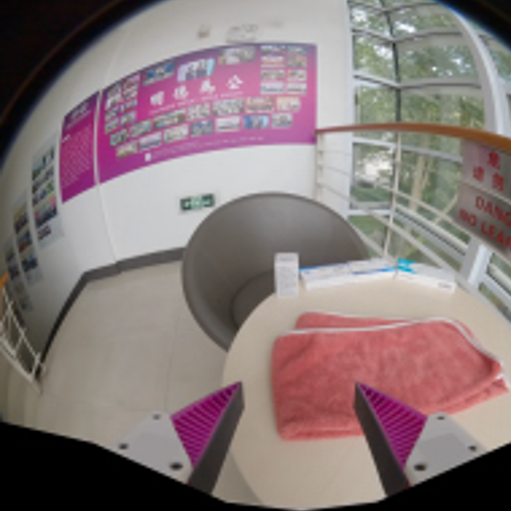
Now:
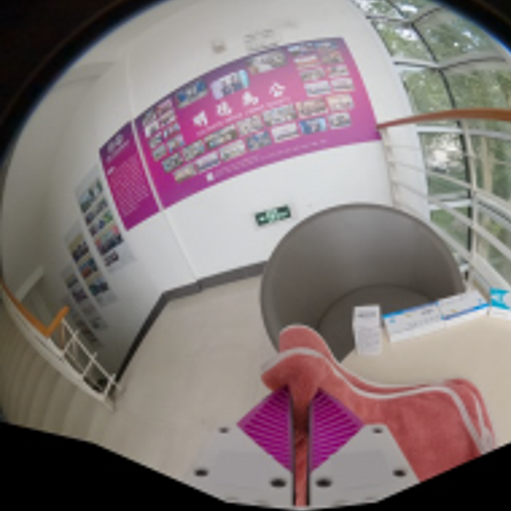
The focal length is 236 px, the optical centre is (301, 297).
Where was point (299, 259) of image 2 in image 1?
[221, 236]
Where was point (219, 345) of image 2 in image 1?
[133, 327]
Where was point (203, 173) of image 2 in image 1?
[143, 152]
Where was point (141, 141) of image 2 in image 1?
[100, 112]
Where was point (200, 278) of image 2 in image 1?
[119, 259]
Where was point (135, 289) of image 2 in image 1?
[60, 267]
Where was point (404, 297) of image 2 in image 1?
hidden
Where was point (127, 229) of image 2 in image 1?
[63, 202]
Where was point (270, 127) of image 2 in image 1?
[215, 117]
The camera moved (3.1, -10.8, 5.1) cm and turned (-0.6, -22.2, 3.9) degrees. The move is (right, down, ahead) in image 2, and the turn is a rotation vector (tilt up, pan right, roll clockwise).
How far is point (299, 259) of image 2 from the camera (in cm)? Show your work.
Match in image 1: (221, 236)
Lens distortion: too large to triangulate
Depth by eye: about 97.2 cm
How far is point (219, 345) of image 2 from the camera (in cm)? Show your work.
Match in image 1: (133, 327)
Lens distortion: too large to triangulate
Depth by eye: about 175.0 cm
